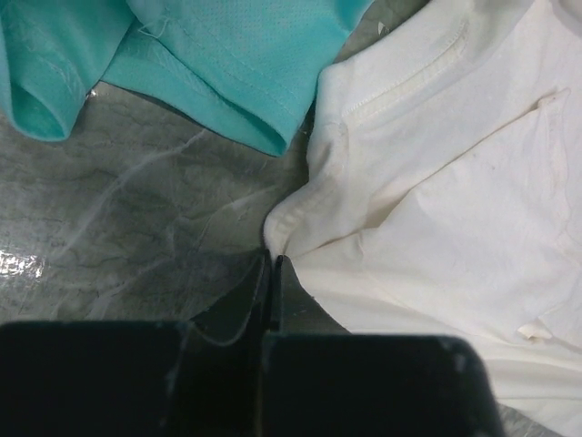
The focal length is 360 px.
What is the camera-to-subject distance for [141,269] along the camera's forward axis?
129mm

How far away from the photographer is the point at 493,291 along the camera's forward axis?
23.7 cm

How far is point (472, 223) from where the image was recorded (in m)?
0.216

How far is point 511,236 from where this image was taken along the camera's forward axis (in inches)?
9.46

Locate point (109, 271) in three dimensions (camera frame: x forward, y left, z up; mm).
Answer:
(124, 63, -18)

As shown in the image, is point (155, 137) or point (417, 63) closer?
point (155, 137)

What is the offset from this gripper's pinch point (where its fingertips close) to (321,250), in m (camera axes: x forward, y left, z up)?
(0.016, -0.021, 0.004)

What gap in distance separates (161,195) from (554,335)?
33.9 cm

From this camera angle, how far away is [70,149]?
0.111m

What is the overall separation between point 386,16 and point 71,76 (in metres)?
0.134

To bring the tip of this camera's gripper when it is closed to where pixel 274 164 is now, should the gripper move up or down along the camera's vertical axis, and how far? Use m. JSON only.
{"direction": "up", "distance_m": 0.041}

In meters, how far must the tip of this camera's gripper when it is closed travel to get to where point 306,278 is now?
0.022

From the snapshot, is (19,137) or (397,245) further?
(397,245)

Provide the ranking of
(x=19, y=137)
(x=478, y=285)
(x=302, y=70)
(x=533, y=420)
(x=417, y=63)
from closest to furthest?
(x=19, y=137)
(x=302, y=70)
(x=417, y=63)
(x=478, y=285)
(x=533, y=420)

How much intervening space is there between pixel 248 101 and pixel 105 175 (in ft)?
0.183

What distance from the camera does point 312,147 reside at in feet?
0.488

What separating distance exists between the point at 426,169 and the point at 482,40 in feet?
0.225

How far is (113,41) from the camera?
0.104 meters

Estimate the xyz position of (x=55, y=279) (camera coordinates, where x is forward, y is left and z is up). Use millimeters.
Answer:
(116, 78, -19)

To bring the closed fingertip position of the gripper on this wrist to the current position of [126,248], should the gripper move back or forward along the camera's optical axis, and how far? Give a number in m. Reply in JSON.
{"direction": "back", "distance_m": 0.024}

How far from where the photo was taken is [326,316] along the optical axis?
0.085 meters

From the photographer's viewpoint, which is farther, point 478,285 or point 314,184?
point 478,285

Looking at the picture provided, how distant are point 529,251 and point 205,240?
237 millimetres

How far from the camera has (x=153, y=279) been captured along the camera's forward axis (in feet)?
0.434

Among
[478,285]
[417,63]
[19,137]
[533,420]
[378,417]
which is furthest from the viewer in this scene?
[533,420]

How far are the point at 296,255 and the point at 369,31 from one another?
10.5 cm

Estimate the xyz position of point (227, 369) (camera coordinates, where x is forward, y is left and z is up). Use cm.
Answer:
(4.8, 0.8, -2.0)
